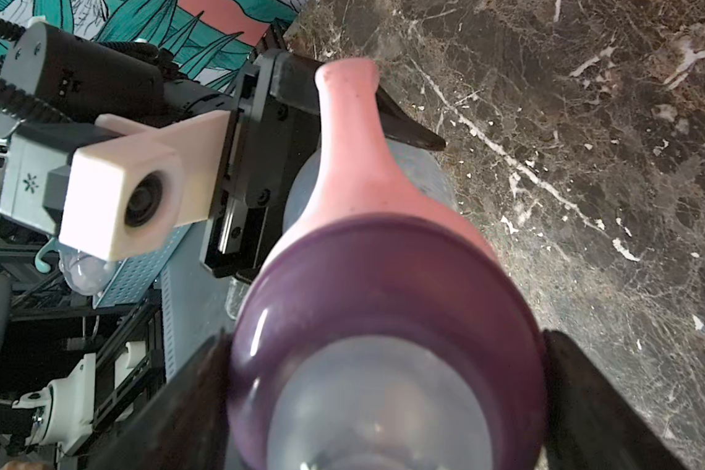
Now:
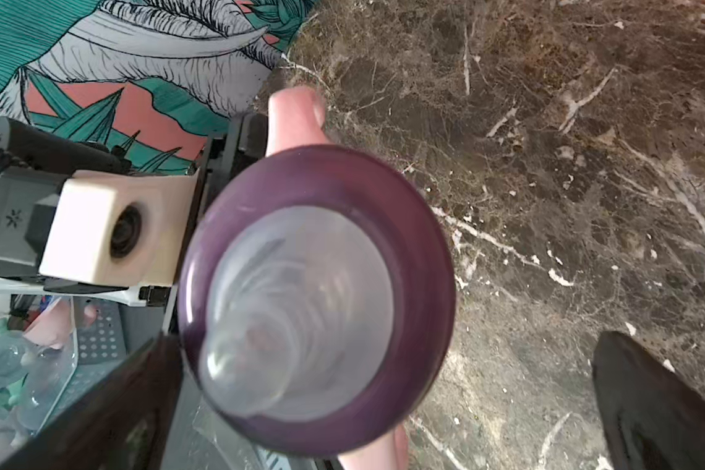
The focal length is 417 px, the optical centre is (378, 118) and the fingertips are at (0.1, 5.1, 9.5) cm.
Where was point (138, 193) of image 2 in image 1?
[154, 165]
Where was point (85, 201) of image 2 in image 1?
[95, 177]
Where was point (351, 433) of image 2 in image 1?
out of view
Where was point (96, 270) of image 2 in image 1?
[112, 248]
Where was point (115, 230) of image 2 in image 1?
[132, 202]
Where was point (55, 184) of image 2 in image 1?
[67, 153]
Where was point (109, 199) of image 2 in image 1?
[119, 178]
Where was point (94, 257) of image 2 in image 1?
[109, 236]
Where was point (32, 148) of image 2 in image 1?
[72, 59]
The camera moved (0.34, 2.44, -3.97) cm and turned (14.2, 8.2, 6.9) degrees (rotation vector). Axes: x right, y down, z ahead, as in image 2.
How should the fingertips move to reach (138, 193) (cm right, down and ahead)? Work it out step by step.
In image 1: (154, 165)
Lens distortion: small
With the camera's turn undone = (154, 165) rotated by (-14.2, -8.2, -6.9) degrees = (64, 322)
Disparity in y = 322 - 193 = 129 px
Pixels from centre = 322 - 118 = 204 px
Depth = (focal length * move down - pixels from centre * move ahead) / disparity = (417 * 2.44 - 204 * (-3.97)) / 129 = (1017.48 - (-809.88)) / 129 = 1827.36 / 129 = 14.2 cm
Right of the camera ≈ -8.2 cm
Down from the camera ≈ 2.4 cm
From the fingertips = (right, down, depth) - fingertips = (-8.2, 2.4, 14.2) - (0.1, 5.1, 9.5) = (-8.3, -2.7, 4.7) cm
If I closed now, would that point be between the fingertips? no
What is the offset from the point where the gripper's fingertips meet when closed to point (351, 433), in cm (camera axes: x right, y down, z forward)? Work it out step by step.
In image 1: out of view, so can't triangulate
Depth by eye ≈ 8.1 cm
Right of the camera ≈ -0.5 cm
Down from the camera ≈ 5.7 cm
From the fingertips = (right, down, depth) - fingertips = (-0.5, 5.7, 8.1) - (0.1, 5.1, 9.5) = (-0.6, 0.6, -1.4) cm
If I closed now, would that point be between the fingertips? yes
